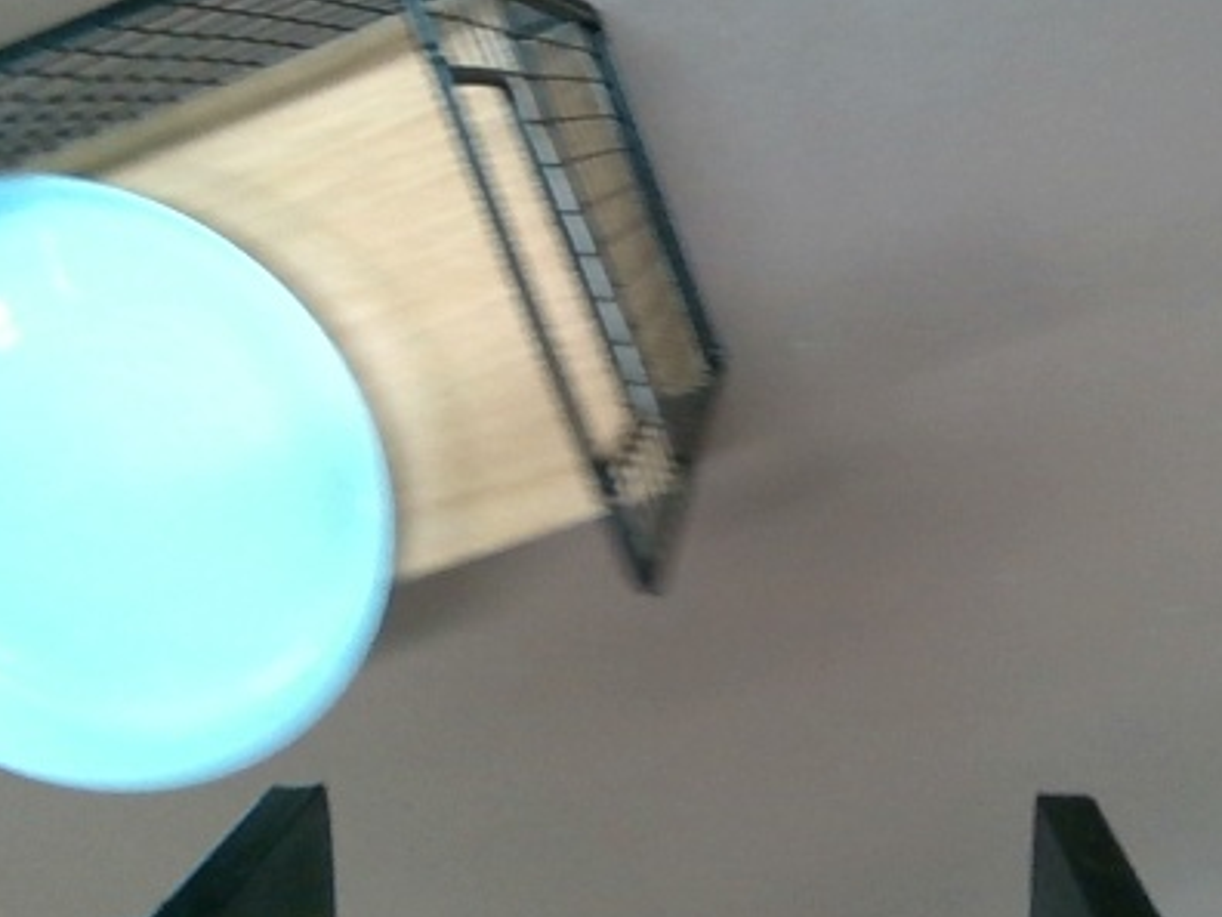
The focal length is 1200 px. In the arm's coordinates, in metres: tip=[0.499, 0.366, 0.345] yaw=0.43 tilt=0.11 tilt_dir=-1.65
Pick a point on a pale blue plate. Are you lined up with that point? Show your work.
Pale blue plate: at (91, 507)
Going straight down, the gripper lands at: (782, 358)
Gap right in the image ≈ -0.204 m
Gap up in the image ≈ -0.014 m
Image right, in the arm's axes = (cos(yaw), sin(yaw)) = (cos(0.43), sin(0.43)) = (0.909, 0.417)
Image up, in the arm's axes = (-sin(yaw), cos(yaw)) = (-0.417, 0.909)
Move = gap right × image right + gap up × image up = -0.204 × (0.909, 0.417) + (-0.014) × (-0.417, 0.909) = (-0.180, -0.098) m
Target = tip + move = (0.499, 0.366) + (-0.180, -0.098) = (0.319, 0.268) m
Length of the move = √((-0.180)² + (-0.098)²) = 0.205 m
Lined up (within 0.02 m)? 0.205 ≥ 0.02, so no
